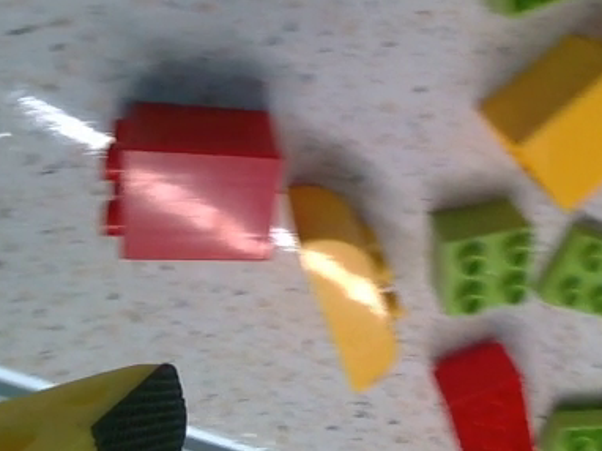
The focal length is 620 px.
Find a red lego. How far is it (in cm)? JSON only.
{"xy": [194, 174], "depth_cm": 15.1}
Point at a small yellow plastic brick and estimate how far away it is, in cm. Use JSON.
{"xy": [572, 117], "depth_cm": 17.2}
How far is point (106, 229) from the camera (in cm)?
15.6
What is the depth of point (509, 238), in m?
0.20
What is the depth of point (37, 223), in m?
0.18
